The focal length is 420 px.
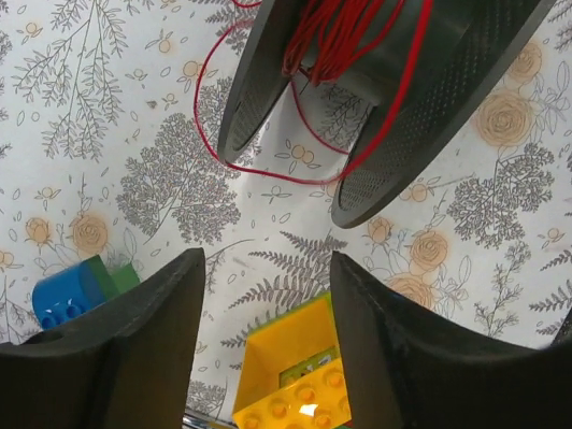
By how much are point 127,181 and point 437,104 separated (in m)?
0.229

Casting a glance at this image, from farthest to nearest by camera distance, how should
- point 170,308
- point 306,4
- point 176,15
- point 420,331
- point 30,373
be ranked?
point 176,15 > point 306,4 > point 170,308 > point 420,331 > point 30,373

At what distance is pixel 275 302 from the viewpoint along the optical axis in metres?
0.314

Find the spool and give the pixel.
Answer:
(441, 88)

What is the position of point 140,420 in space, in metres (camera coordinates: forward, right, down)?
(0.080, -0.028, 0.040)

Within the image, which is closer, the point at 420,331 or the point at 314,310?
the point at 420,331

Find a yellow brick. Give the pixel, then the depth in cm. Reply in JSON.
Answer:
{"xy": [303, 382], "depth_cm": 20.9}

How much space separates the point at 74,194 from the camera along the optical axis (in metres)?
0.304

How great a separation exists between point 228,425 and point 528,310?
0.794 ft

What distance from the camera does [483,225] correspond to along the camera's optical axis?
0.308m

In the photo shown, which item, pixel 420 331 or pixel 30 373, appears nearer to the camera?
pixel 30 373

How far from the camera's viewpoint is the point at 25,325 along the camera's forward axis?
0.314 meters

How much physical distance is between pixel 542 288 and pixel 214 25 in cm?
30.4

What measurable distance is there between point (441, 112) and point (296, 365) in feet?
0.704

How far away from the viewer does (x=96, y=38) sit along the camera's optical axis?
291 mm

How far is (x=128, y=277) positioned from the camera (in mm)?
294

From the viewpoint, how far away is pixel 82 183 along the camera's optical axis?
0.993ft

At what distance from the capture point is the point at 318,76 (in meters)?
0.195

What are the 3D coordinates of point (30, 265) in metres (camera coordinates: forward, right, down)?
(0.309, -0.192, 0.038)
